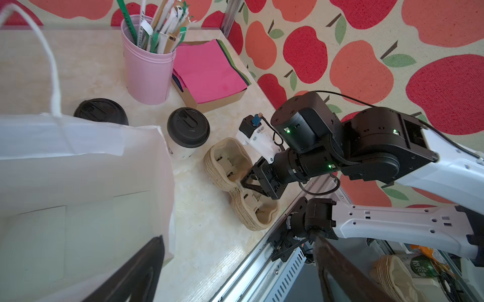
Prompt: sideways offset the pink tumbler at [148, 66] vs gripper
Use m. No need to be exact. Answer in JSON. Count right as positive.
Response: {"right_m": -0.19}

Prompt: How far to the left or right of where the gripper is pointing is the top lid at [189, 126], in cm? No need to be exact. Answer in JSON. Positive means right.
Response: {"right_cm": -10}

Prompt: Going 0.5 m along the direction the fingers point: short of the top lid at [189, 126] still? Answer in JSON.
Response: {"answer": false}

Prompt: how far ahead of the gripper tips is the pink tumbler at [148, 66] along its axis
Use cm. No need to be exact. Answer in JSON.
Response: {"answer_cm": 33}

